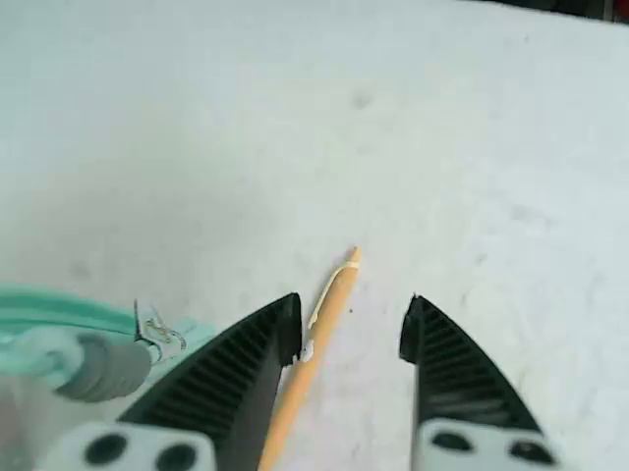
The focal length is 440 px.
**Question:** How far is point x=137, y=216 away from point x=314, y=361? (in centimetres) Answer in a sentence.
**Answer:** It's about 16 centimeters.

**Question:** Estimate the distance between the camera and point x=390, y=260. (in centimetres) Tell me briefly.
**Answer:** Looks like 30 centimeters.

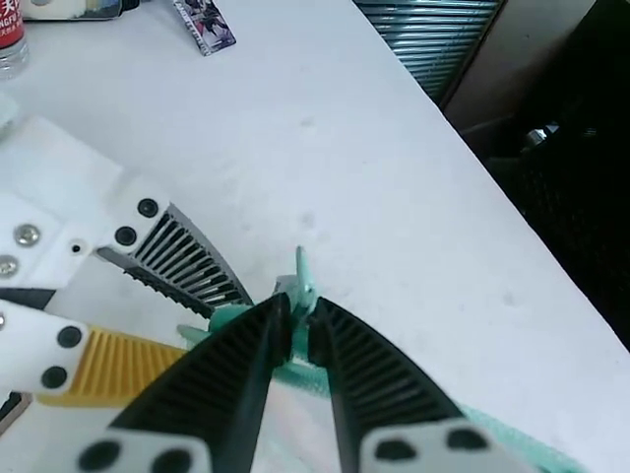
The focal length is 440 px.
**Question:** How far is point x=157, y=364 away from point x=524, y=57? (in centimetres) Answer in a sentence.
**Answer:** It's about 136 centimeters.

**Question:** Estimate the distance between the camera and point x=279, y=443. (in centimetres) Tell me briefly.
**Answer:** Looks like 30 centimeters.

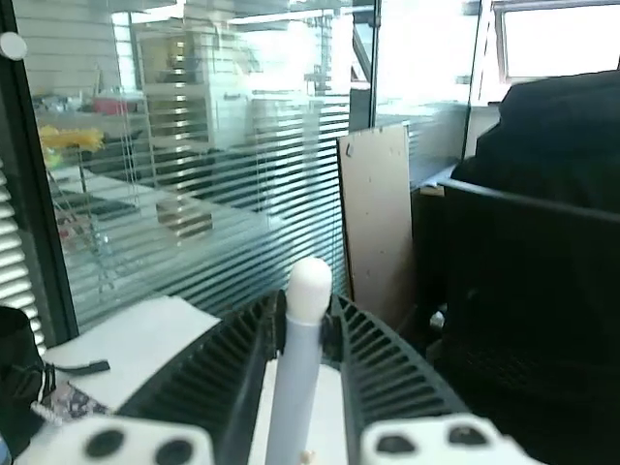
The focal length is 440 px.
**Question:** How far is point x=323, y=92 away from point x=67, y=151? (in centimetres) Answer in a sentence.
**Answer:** It's about 64 centimeters.

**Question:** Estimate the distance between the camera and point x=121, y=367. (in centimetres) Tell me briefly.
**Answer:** Looks like 61 centimeters.

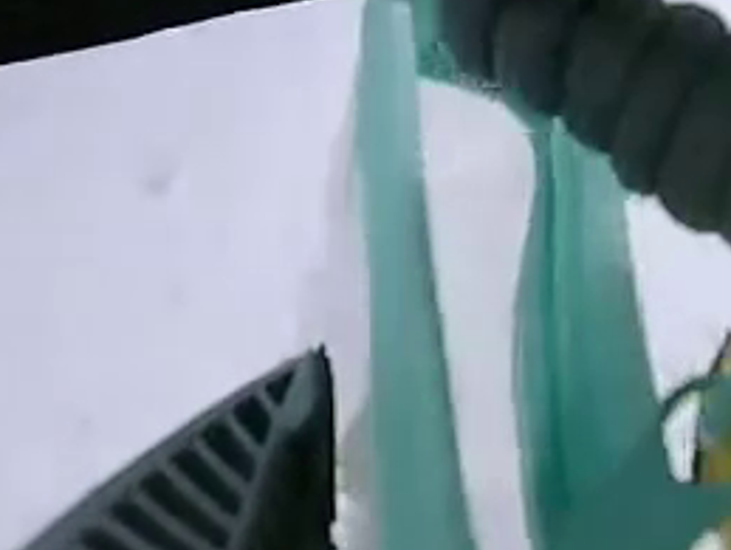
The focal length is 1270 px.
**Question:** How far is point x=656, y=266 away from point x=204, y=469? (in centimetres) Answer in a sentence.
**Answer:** It's about 34 centimeters.

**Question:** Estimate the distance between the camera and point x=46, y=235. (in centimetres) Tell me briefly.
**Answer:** Looks like 45 centimeters.

